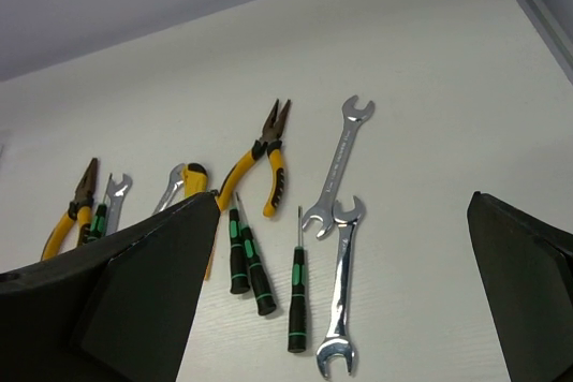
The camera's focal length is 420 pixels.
In image terms, is the needed movement of the black-and-green screwdriver located at column 298, row 305 to the left or to the right to align it with the gripper? Return JSON.
=> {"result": "right"}
i want the black-and-green screwdriver located at column 298, row 305 where the wrench located at column 337, row 343 is. how far left/right, up/down and forward/back in camera terms? In millimetres, please. Positive means right and up and forward. Return JSON.
=> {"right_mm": 36, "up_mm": -27, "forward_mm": -18}
